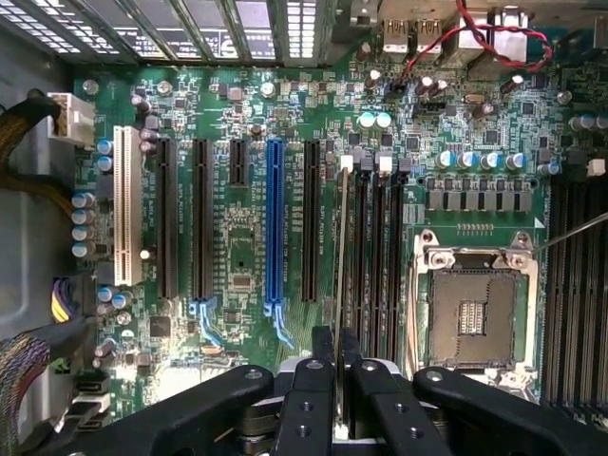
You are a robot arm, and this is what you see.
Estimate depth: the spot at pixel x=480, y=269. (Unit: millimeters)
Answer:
Depth: 215 mm.
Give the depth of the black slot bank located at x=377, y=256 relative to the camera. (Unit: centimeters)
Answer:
It's roughly 21.3 cm from the lens.
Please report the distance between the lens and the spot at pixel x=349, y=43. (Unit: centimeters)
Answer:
That's 21.0 cm.
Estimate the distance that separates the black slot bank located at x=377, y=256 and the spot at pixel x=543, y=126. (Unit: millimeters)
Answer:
roughly 122 mm
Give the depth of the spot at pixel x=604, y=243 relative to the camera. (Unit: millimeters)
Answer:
The camera is 215 mm from the spot at pixel x=604, y=243.
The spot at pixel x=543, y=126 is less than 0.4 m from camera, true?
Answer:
yes
